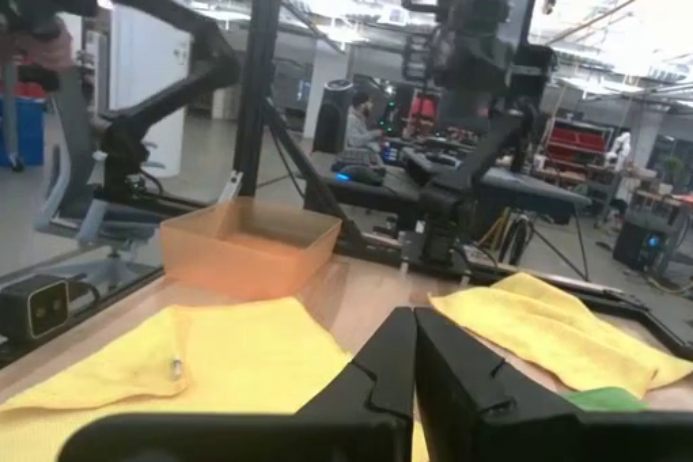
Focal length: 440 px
[request] Tell me how far the end effector's fingertips are from the green towel at (x=608, y=398). Measure in centimetres. Use a full sentence.
[reply] The green towel at (x=608, y=398) is located 42.4 cm from the end effector's fingertips.
[request] Tell me how far the end effector's fingertips are from the yellow towel at (x=261, y=358). Measure in centimetres. Use a full sentence.
[reply] The yellow towel at (x=261, y=358) is located 35.4 cm from the end effector's fingertips.
